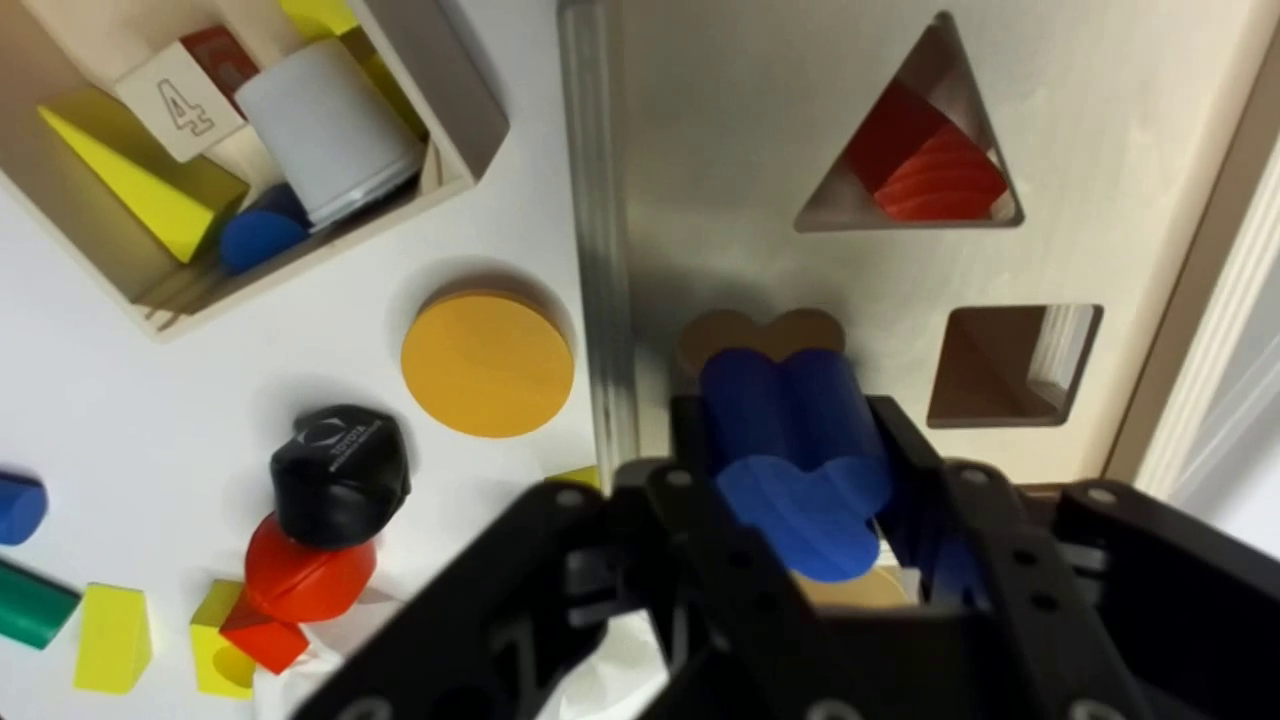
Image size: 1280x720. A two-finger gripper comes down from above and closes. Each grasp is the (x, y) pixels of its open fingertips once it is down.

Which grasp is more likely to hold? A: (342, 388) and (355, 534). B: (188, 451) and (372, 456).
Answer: A

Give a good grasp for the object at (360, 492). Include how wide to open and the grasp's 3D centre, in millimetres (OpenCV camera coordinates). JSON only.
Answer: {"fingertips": [[257, 429], [432, 498]], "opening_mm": 81, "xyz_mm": [-135, 46, 333]}

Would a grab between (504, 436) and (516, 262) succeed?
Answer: Yes

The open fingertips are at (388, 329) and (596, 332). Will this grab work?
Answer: Yes

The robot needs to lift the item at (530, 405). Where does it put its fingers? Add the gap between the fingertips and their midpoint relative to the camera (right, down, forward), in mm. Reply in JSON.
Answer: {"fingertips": [[388, 320], [593, 382]], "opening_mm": 90, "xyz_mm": [-66, -5, 315]}

